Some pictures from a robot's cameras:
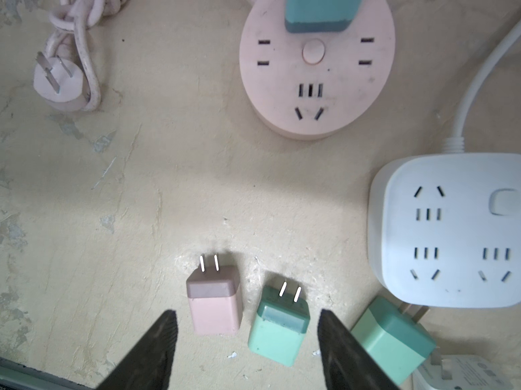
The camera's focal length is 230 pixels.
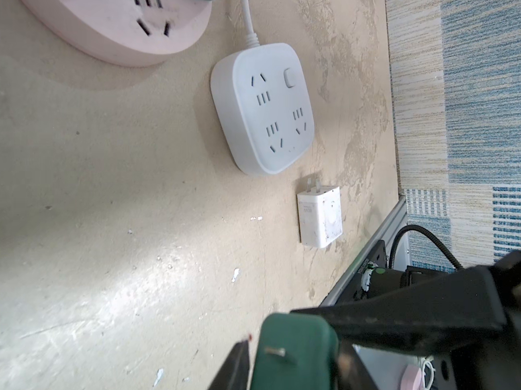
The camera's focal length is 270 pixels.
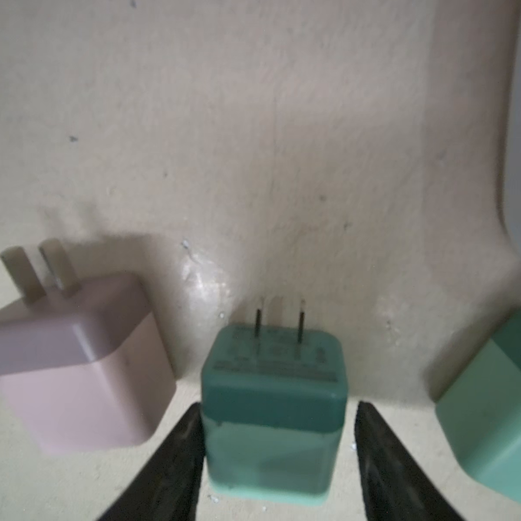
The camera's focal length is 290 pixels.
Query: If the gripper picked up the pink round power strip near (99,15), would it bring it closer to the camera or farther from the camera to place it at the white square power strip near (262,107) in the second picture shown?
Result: farther
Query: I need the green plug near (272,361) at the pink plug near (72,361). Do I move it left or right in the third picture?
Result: left
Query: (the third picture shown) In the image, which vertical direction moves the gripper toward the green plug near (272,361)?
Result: up
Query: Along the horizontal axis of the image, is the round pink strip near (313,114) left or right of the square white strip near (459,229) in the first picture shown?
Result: left
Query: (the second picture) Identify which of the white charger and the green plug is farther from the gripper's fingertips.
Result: white charger
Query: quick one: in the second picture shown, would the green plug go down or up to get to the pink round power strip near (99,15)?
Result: up
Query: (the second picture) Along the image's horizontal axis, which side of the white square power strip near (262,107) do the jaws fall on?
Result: right
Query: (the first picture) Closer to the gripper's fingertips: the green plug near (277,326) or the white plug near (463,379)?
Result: green plug
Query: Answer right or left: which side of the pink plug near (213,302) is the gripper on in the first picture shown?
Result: right
